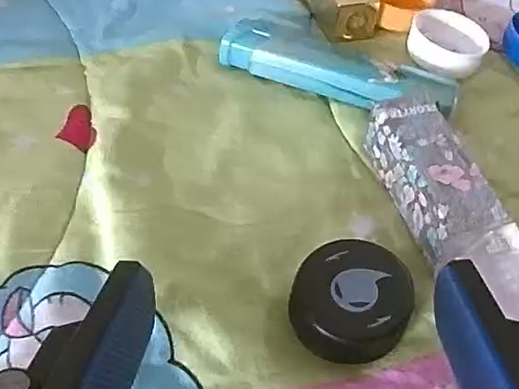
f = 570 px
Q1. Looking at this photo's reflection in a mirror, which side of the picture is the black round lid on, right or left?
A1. Left

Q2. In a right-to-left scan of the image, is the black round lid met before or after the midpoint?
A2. Before

